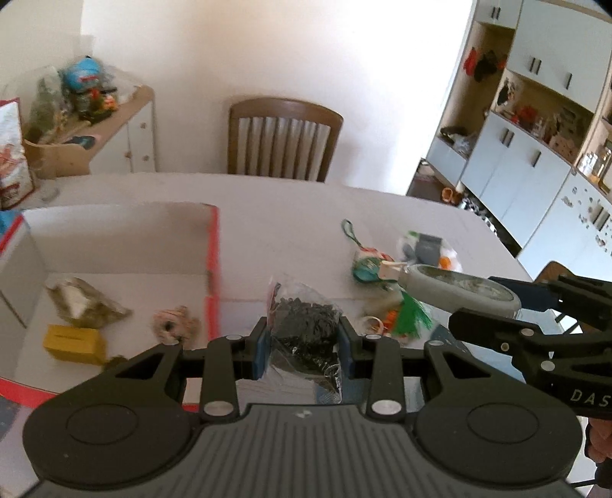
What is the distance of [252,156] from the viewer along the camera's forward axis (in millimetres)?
1091

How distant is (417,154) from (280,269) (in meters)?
1.220

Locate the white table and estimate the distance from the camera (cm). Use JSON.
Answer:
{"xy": [290, 207], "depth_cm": 50.0}

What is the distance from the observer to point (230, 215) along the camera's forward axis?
0.452 meters

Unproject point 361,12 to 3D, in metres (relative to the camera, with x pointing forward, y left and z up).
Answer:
(0.786, -0.223, 0.929)

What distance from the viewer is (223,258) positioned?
1.262 ft

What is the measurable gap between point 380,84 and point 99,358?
1269mm

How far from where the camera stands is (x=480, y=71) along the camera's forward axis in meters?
2.056

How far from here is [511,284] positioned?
0.535 feet

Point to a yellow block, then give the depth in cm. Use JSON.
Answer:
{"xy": [75, 343], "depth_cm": 21.0}

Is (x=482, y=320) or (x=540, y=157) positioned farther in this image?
(x=540, y=157)

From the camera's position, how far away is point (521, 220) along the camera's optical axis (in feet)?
5.637

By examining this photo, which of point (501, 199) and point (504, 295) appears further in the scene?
point (501, 199)

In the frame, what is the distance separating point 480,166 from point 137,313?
104.83 inches

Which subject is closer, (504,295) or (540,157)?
(504,295)

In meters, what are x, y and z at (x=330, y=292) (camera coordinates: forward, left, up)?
(0.376, -0.035, -0.048)

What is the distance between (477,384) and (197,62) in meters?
1.165

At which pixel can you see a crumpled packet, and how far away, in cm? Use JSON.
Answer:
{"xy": [86, 302], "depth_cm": 23.6}

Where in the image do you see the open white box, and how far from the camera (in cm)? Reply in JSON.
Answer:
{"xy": [126, 245], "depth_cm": 29.6}

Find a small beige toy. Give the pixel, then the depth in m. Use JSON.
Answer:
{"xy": [174, 324], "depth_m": 0.258}

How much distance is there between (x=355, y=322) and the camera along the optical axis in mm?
348

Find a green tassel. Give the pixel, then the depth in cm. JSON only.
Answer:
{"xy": [411, 315], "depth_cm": 32.0}

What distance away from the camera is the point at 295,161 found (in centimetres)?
115.0
